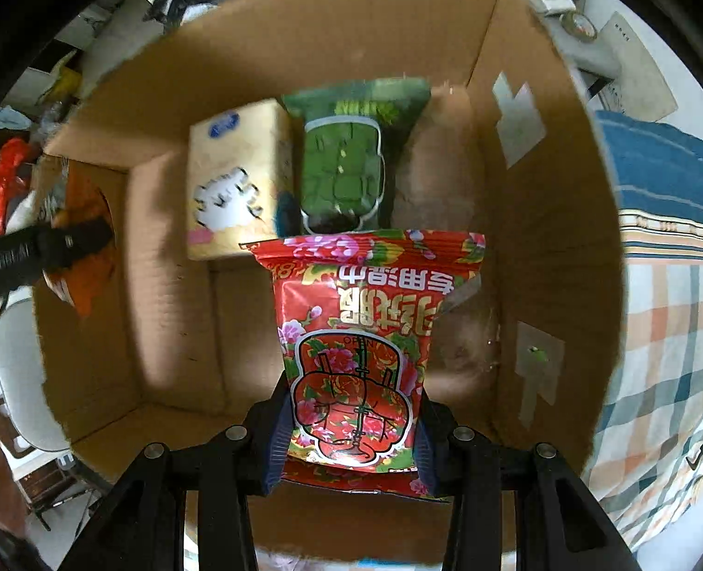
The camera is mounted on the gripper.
Which has the lower depth value, the surface at (265, 113) or the surface at (292, 286)? Answer: The surface at (292, 286).
how far away is the red floral pack @ (356, 343) from the camera in this shot
(Unit: centimeters)
Not visible? Then just say "N/A". Answer: 9 centimetres.
